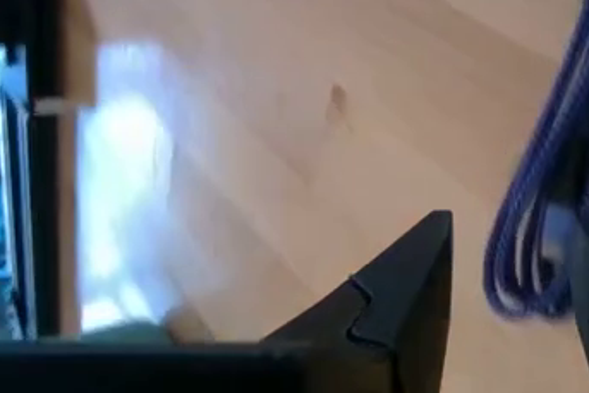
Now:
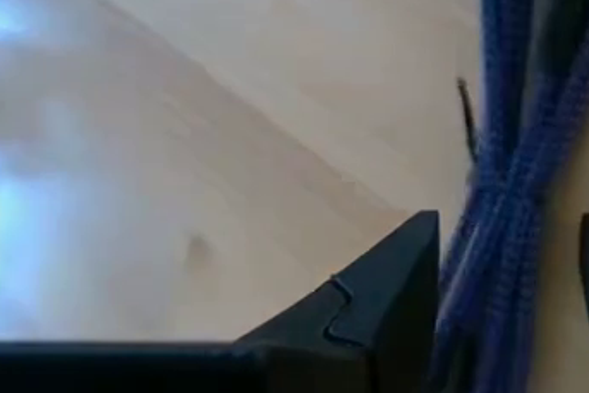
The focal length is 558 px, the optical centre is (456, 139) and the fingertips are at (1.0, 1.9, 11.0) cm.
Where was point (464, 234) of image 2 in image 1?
[577, 48]
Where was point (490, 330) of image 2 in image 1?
out of view
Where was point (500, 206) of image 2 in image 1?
out of view
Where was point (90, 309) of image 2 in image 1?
[253, 165]
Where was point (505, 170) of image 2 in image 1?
out of view
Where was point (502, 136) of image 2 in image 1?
out of view
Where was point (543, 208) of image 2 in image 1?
out of view
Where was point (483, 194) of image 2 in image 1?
out of view
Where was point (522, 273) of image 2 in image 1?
out of view
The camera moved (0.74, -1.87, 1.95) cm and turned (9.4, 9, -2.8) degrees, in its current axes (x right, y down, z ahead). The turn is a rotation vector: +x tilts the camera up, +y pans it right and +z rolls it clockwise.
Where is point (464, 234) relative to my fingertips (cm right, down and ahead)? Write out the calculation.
In image 1: (577, 48)
Lens distortion: small
With the camera's turn undone = (577, 48) rotated by (-9.4, -9, 2.8) degrees = (488, 145)
Disparity in y = 145 - 234 = -89 px
Pixels from centre = 145 - 139 = 6 px
Depth = (focal length * move down - pixels from centre * move ahead) / disparity = (558 * (-1.87) - 6 * 1.95) / (-89) = (-1043.46 - 11.7) / (-89) = -1055.16 / (-89) = 11.9 cm
Right of the camera = (x - centre x) * depth / focal length = (464 - 456) * 11.9 / 558 = 0.2 cm
Down from the camera = (y - centre y) * depth / focal length = (234 - 139) * 11.9 / 558 = 2.0 cm
Offset = (right, down, depth) - fingertips = (0.2, 2.0, 11.9) - (1.0, 1.9, 11.0) = (-0.8, 0.1, 0.9) cm
Would the fingertips close on that exact spot? maybe
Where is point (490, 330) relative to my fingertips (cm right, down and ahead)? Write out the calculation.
In image 1: out of view, so can't triangulate
Depth by eye ≈ 11.2 cm
Right of the camera = (x - centre x) * depth / focal length = (490 - 456) * 11.2 / 558 = 0.7 cm
Down from the camera = (y - centre y) * depth / focal length = (330 - 139) * 11.2 / 558 = 3.8 cm
Offset = (right, down, depth) - fingertips = (0.7, 3.8, 11.2) - (1.0, 1.9, 11.0) = (-0.3, 1.9, 0.2) cm
Would the fingertips close on that exact spot? no
